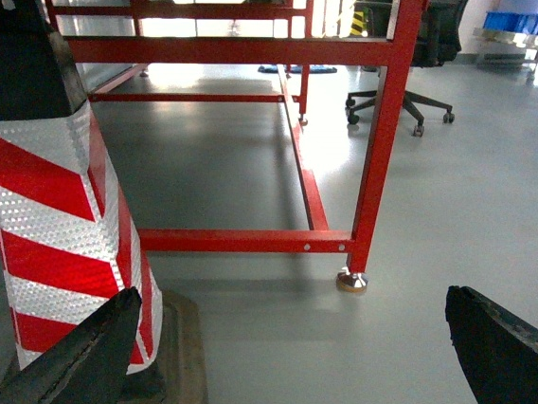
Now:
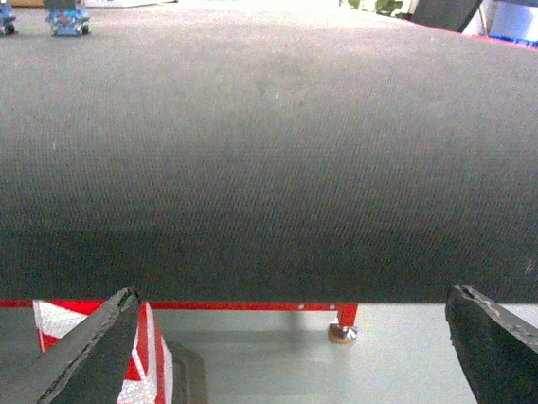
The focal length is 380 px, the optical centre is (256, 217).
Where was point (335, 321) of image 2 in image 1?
[344, 269]
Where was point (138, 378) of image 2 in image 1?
hidden
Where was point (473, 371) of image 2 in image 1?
on the gripper
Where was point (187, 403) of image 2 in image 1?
[177, 346]
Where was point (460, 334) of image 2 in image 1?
on the gripper
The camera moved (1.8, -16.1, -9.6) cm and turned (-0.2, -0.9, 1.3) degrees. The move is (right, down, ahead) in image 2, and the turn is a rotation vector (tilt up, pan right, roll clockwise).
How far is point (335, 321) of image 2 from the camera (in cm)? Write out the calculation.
In image 1: (344, 269)
Lens distortion: small
Corrected for the turn = (344, 269) rotated by (0.2, 0.9, -1.3) degrees = (351, 266)
Shift in y = 266 - 321 = -55 px
Pixels from centre = 266 - 217 = 49 px
Depth = (focal length × move down - pixels from centre × move ahead) / shift = (380 × (-16.1) - 49 × (-9.6)) / (-55) = (-6118 - (-470.4)) / (-55) = -5647.6 / (-55) = 102.7 cm
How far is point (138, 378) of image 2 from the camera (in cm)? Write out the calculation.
In image 1: hidden, so can't triangulate
Depth ≈ 66.9 cm
